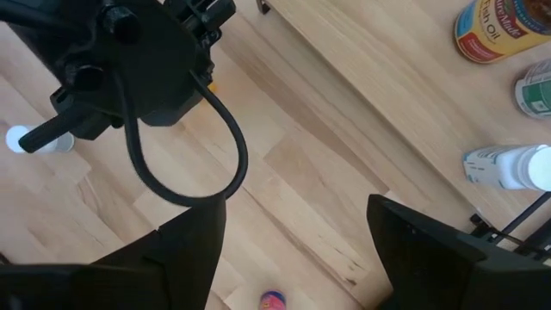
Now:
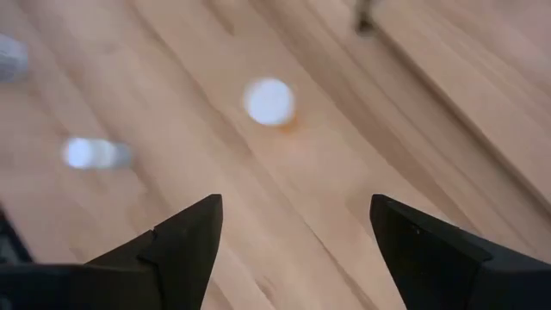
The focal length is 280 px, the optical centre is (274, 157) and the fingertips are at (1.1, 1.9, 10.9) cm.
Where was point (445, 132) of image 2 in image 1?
[341, 95]
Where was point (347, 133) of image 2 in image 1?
[261, 100]
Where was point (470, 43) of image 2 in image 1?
[344, 18]
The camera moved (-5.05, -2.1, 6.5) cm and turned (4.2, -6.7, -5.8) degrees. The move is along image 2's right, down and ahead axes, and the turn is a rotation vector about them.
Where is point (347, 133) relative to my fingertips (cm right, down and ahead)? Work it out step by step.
Match in image 1: (261, 100)
Lens distortion: small
With the camera's turn undone = (261, 100) rotated by (-4.2, 6.7, 5.8) degrees = (298, 122)
Parallax in x = 298 - 347 = -49 px
Pixels from centre = 298 - 274 = 24 px
Depth = (focal length * move right - pixels from centre * move ahead) / parallax = (280 * (-5.05) - 24 * 6.5) / (-49) = (-1414 - 156) / (-49) = -1570 / (-49) = 32.0 cm
Right of the camera = (x - centre x) * depth / focal length = (347 - 274) * 32.0 / 280 = 8.3 cm
Down from the camera = (y - centre y) * depth / focal length = (133 - 157) * 32.0 / 280 = -2.7 cm
Offset = (right, down, depth) - fingertips = (8.3, -2.7, 32.0) - (1.1, 1.9, 10.9) = (7.2, -4.6, 21.1) cm
Is that point where the fingertips would close? no
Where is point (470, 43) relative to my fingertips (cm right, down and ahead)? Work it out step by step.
Match in image 1: (344, 18)
Lens distortion: small
With the camera's turn undone = (344, 18) rotated by (-4.2, 6.7, 5.8) degrees = (390, 47)
Parallax in x = 390 - 470 = -80 px
Pixels from centre = 390 - 274 = 116 px
Depth = (focal length * move right - pixels from centre * move ahead) / parallax = (280 * (-5.05) - 116 * 6.5) / (-80) = (-1414 - 754) / (-80) = -2168 / (-80) = 27.1 cm
Right of the camera: about 19.3 cm
Down from the camera: about -11.1 cm
Offset = (right, down, depth) - fingertips = (19.3, -11.1, 27.1) - (1.1, 1.9, 10.9) = (18.2, -13.0, 16.2) cm
Is that point where the fingertips would close? no
